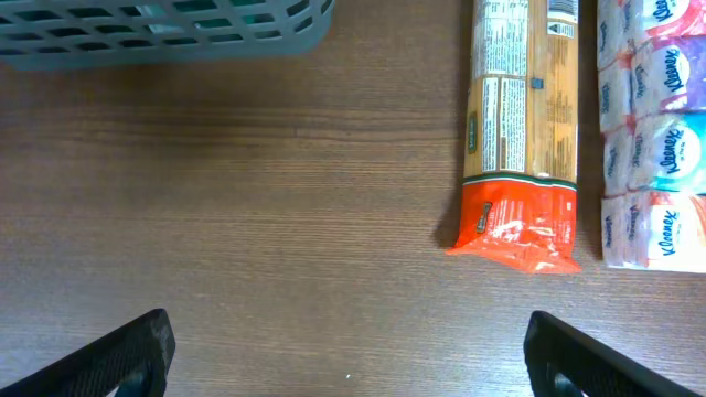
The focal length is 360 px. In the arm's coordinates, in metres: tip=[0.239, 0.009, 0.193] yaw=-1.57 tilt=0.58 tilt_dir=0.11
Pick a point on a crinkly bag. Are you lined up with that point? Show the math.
Crinkly bag: pixel (670, 60)
Where the gripper would land: (367, 277)
Error right in the picture ~ 0.207 m
Error up in the picture ~ 0.151 m
Picture right, in the arm's axes = (cos(yaw), sin(yaw)) = (cos(-1.57), sin(-1.57)) = (0.001, -1.000)
Picture up, in the arm's axes = (-sin(yaw), cos(yaw)) = (1.000, 0.001)
Move = error right * picture right + error up * picture up = 0.207 * (0.001, -1.000) + 0.151 * (1.000, 0.001) = (0.151, -0.207) m
Goal = tip + move = (0.239, 0.009) + (0.151, -0.207) = (0.390, -0.198) m
Distance to move = sqrt(0.151**2 + (-0.207)**2) = 0.256 m
Lined up (within 0.02 m)? 0.256 >= 0.02, so no
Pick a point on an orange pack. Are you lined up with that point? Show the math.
Orange pack: pixel (519, 210)
Where the gripper would land: (367, 277)
Error right in the picture ~ 0.110 m
Error up in the picture ~ 0.051 m
Picture right, in the arm's axes = (cos(yaw), sin(yaw)) = (cos(-1.57), sin(-1.57)) = (0.001, -1.000)
Picture up, in the arm's axes = (-sin(yaw), cos(yaw)) = (1.000, 0.001)
Move = error right * picture right + error up * picture up = 0.110 * (0.001, -1.000) + 0.051 * (1.000, 0.001) = (0.051, -0.110) m
Goal = tip + move = (0.239, 0.009) + (0.051, -0.110) = (0.290, -0.101) m
Distance to move = sqrt(0.051**2 + (-0.110)**2) = 0.121 m
Lined up (within 0.02 m)? 0.121 >= 0.02, so no
